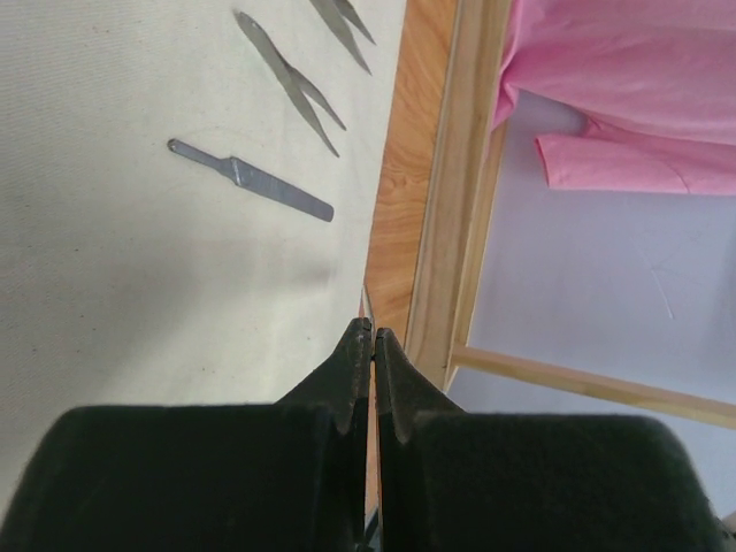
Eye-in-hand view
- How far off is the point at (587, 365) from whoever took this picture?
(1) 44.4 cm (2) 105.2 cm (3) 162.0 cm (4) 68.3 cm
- (4)
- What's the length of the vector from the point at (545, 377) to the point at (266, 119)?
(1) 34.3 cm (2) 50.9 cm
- (2)
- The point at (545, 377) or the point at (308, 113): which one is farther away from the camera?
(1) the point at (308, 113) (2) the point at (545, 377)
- (2)
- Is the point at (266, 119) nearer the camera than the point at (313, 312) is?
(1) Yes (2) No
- (1)
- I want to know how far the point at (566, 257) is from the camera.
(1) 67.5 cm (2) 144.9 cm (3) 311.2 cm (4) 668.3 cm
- (1)
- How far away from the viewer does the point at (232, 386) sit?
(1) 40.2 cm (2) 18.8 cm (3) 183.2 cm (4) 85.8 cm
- (2)
